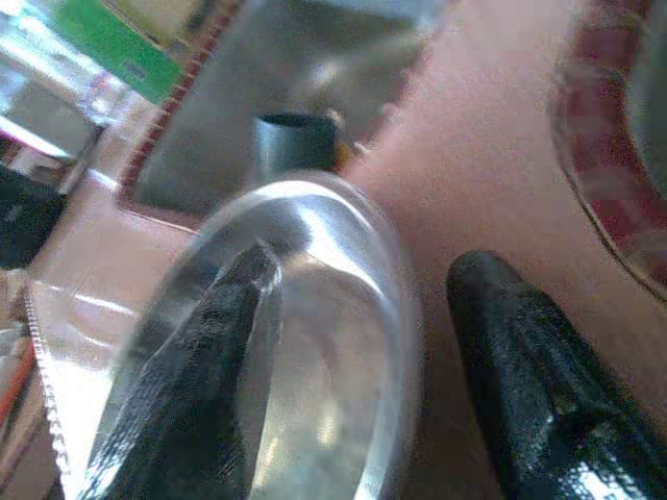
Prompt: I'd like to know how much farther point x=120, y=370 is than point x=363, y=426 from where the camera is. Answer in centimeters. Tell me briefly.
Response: The gap is 3.5 centimeters.

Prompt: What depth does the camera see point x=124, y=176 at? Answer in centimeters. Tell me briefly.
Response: The depth is 46.9 centimeters.

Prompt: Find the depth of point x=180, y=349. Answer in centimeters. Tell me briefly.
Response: Estimated at 6.4 centimeters.

